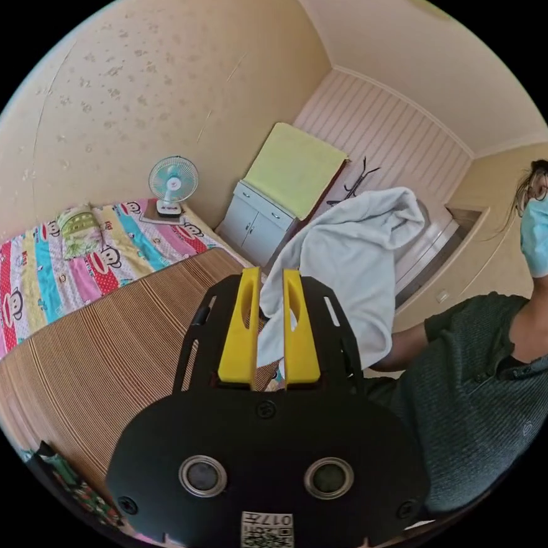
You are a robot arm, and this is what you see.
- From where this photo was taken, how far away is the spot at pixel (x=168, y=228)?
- I'd estimate 1.18 m.
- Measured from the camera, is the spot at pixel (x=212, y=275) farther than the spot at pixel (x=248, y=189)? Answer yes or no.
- no
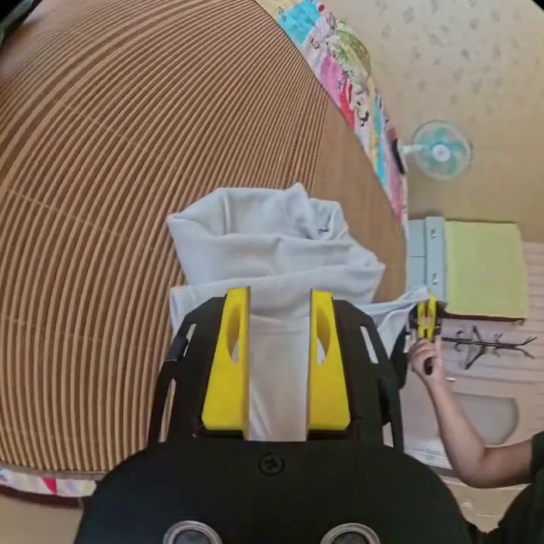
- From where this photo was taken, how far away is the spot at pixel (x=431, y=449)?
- I'd estimate 1.39 m.
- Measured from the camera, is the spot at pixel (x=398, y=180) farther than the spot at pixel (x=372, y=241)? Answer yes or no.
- yes
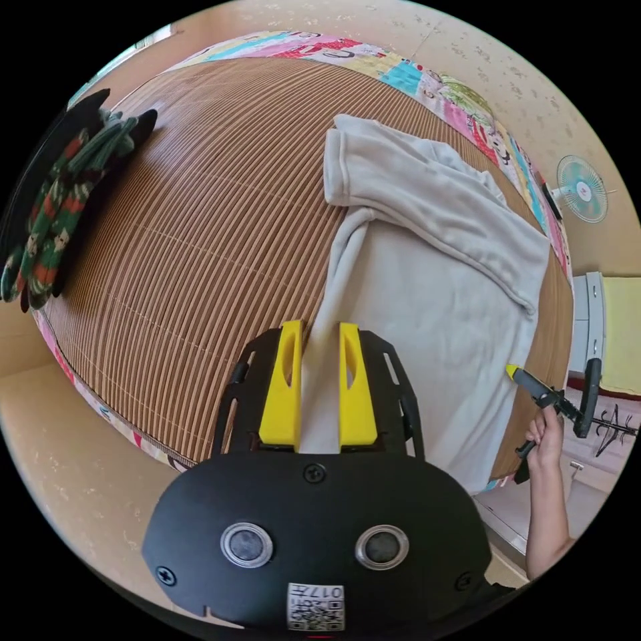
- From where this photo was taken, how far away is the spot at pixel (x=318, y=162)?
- I'd estimate 0.19 m.
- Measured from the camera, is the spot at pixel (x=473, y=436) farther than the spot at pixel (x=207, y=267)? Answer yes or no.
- yes
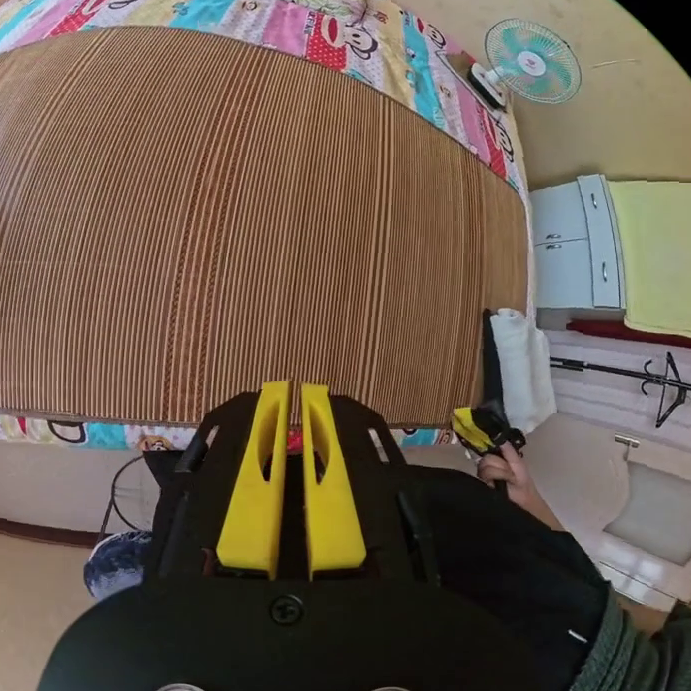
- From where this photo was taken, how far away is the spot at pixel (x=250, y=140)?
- I'd estimate 0.44 m.
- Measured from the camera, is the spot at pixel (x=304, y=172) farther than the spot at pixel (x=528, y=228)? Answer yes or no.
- no
